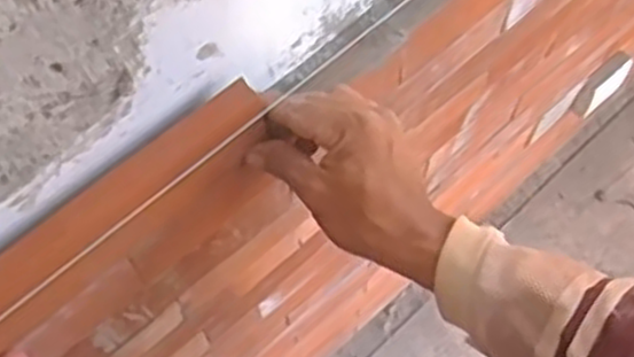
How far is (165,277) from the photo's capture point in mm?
590

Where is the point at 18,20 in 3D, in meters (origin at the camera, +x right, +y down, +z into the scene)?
(-0.123, -0.065, 0.357)

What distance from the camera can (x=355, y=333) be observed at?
1429 mm

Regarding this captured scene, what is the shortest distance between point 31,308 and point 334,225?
0.178 metres

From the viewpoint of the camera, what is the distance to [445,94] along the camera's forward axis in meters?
0.739

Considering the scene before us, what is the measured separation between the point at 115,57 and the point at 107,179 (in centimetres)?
9.4

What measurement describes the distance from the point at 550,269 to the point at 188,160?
21.8 cm

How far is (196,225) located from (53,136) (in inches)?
5.83

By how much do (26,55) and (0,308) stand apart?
0.538 feet

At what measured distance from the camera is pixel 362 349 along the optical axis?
4.666 ft

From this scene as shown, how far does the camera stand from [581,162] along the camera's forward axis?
154.0 cm

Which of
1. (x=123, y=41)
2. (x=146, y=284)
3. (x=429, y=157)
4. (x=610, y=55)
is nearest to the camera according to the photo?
(x=123, y=41)

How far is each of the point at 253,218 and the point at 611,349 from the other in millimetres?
280

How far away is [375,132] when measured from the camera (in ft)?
1.631

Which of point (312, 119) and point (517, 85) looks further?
point (517, 85)

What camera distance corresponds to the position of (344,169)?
1.626ft

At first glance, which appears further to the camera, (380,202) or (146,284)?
(146,284)

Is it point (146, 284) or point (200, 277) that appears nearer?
point (146, 284)

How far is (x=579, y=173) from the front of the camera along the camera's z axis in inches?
60.49

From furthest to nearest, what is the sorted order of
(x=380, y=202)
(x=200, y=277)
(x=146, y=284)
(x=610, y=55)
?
(x=610, y=55) > (x=200, y=277) > (x=146, y=284) > (x=380, y=202)

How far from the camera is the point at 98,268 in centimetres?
51.5

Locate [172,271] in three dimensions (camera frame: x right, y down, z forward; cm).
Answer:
(-9.9, 6.4, 59.3)

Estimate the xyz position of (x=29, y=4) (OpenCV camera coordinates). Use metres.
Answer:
(-0.118, -0.071, 0.354)
